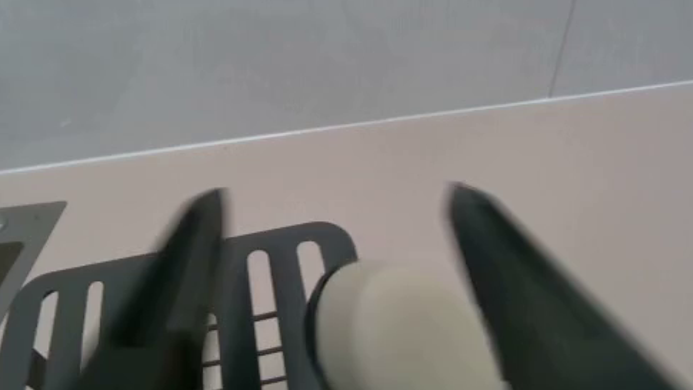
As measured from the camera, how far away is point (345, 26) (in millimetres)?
497

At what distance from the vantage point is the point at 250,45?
495mm

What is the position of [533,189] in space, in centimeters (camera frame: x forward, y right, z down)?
(46.9, 18.0, -0.4)

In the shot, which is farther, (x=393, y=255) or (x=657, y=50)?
(x=657, y=50)

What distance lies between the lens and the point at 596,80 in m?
0.584

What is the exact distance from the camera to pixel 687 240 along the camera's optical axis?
1.351 feet

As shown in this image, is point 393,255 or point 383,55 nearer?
point 393,255

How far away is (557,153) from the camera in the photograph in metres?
0.513

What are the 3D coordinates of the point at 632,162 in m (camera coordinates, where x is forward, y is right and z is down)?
(0.498, 0.288, -0.032)

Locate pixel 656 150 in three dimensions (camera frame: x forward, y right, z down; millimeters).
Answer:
(511, 319, -44)

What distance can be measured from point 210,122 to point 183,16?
12.2 centimetres

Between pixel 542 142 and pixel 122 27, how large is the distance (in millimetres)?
460

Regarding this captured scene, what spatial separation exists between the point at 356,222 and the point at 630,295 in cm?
22.5

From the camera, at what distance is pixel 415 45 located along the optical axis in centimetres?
52.2

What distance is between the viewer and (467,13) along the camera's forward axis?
50.8 centimetres

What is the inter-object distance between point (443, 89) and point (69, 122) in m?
0.438

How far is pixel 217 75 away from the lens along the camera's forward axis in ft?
1.672

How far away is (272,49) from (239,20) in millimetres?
45

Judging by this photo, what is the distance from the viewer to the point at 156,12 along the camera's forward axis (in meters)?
0.460

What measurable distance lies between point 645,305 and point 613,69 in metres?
0.326
